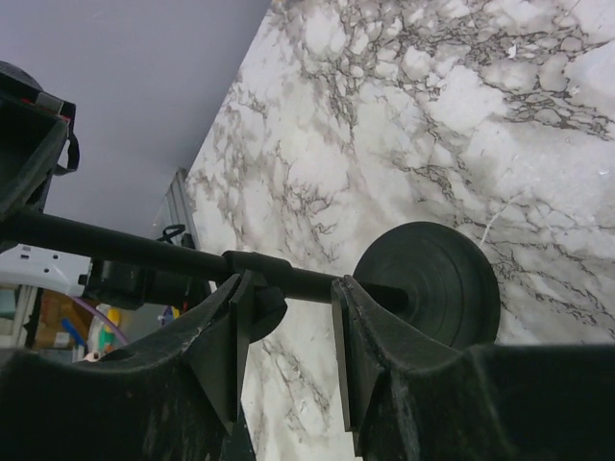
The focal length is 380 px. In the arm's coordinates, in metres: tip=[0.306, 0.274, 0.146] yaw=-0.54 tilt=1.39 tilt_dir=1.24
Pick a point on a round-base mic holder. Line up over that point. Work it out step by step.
Round-base mic holder: at (428, 259)
Where the gripper would land: (453, 318)
Gap right in the image: about -0.009 m
Gap up in the image: about 0.038 m
Image right, in the arm's axes = (cos(yaw), sin(yaw)) = (cos(-0.54), sin(-0.54)) = (0.858, -0.514)
Image up, in the arm's axes = (-sin(yaw), cos(yaw)) = (0.514, 0.858)
Move = gap right * image right + gap up * image up = -0.009 * (0.858, -0.514) + 0.038 * (0.514, 0.858) = (0.012, 0.037) m
Target = tip + move = (0.306, 0.274) + (0.012, 0.037) = (0.318, 0.311) m
Distance to move = sqrt(0.012^2 + 0.037^2) = 0.039 m
Lined up before moving (within 0.02 m)? 0.039 >= 0.02, so no
